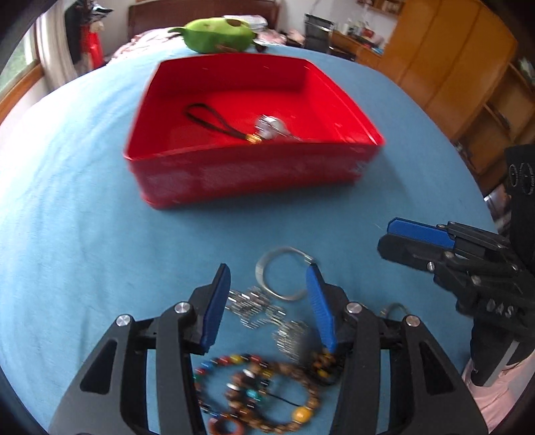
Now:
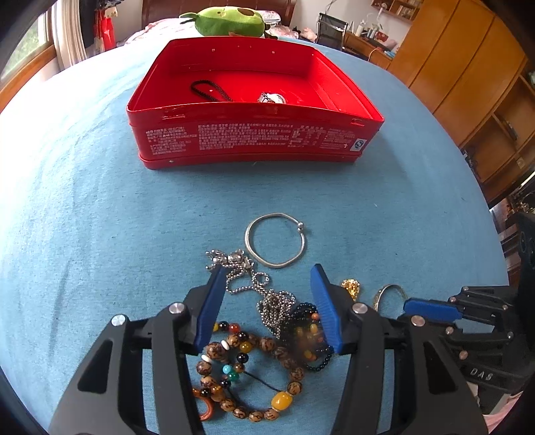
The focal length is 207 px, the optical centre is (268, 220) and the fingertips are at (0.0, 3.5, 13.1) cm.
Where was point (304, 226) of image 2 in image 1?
[310, 257]
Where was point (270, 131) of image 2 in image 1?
[273, 166]
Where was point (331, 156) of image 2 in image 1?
[333, 180]
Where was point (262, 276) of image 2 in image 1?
[277, 310]
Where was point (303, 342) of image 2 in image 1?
[317, 363]
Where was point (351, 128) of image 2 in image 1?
[353, 154]
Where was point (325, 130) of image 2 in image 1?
[327, 159]
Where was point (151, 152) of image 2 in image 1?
[155, 194]
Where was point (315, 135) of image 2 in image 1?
[317, 165]
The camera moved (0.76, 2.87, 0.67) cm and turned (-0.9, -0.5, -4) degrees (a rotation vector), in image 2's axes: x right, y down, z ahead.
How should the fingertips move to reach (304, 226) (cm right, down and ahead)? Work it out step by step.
Same point in image 1: (310, 257)
Lens distortion: small
Without the rotation = (310, 257) rotated by (0.9, 0.5, 4) degrees = (309, 257)
Shift in y = 257 − 226 = 31 px
Pixels from centre = 257 − 220 = 37 px
Depth = (focal length × move down − pixels from centre × move ahead) / shift = (207 × 2.87 − 37 × 0.67) / 31 = (594.09 − 24.79) / 31 = 569.3 / 31 = 18.4 cm
Right of the camera = (x − centre x) × depth / focal length = (304 − 268) × 18.4 / 207 = 3.2 cm
Down from the camera = (y − centre y) × depth / focal length = (226 − 220) × 18.4 / 207 = 0.5 cm
From the fingertips = (right, down, depth) − fingertips = (3.2, 0.5, 18.4) − (0.0, 3.5, 13.1) = (3.2, -3.0, 5.3) cm
Would the fingertips close on that exact spot? no
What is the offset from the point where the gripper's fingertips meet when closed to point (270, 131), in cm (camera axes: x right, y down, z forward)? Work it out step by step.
Same point in image 1: (273, 166)
Lens distortion: too large to triangulate
Depth ≈ 16.6 cm
Right of the camera ≈ 0.1 cm
Down from the camera ≈ -7.7 cm
From the fingertips = (right, down, depth) − fingertips = (0.1, -7.7, 16.6) − (0.0, 3.5, 13.1) = (0.1, -11.2, 3.5) cm
Would the fingertips close on that exact spot? no
